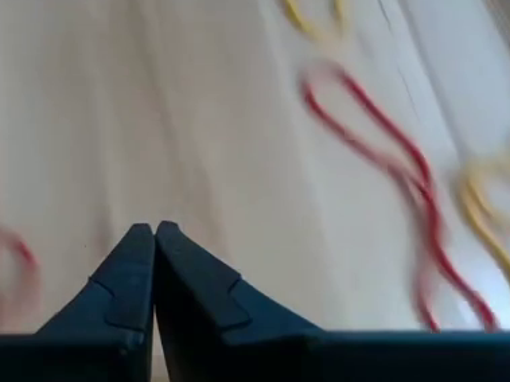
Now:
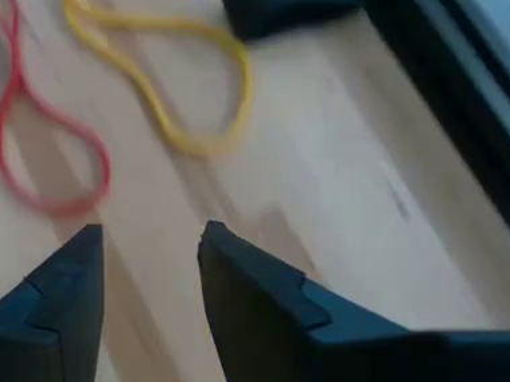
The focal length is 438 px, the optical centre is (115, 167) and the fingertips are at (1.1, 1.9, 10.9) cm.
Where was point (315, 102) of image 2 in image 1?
out of view
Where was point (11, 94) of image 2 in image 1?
[425, 250]
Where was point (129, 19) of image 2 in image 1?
out of view
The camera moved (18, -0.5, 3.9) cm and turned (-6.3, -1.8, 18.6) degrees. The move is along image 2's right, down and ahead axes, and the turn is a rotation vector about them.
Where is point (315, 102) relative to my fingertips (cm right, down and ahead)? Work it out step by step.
In image 1: out of view, so can't triangulate
Depth ~ 15.6 cm
Right of the camera = (x - centre x) * depth / focal length = (315 - 115) * 15.6 / 438 = 7.1 cm
Down from the camera = (y - centre y) * depth / focal length = (102 - 167) * 15.6 / 438 = -2.3 cm
Offset = (right, down, depth) - fingertips = (7.1, -2.3, 15.6) - (1.1, 1.9, 10.9) = (6.0, -4.2, 4.7) cm
Between the fingers? no
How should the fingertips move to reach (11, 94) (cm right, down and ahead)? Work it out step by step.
In image 1: (425, 250)
Lens distortion: small
Without the rotation = (425, 250) rotated by (6.3, 1.8, -18.6) degrees = (448, 96)
Parallax in x = 448 - 11 = 437 px
Pixels from centre = 448 - 115 = 333 px
Depth = (focal length * move right - pixels from centre * move ahead) / parallax = (438 * 18 - 333 * 3.9) / 437 = (7884 - 1298.7) / 437 = 6585.3 / 437 = 15.1 cm
Right of the camera = (x - centre x) * depth / focal length = (11 - 115) * 15.1 / 438 = -3.6 cm
Down from the camera = (y - centre y) * depth / focal length = (94 - 167) * 15.1 / 438 = -2.5 cm
Offset = (right, down, depth) - fingertips = (-3.6, -2.5, 15.1) - (1.1, 1.9, 10.9) = (-4.7, -4.4, 4.2) cm
Between the fingers? no
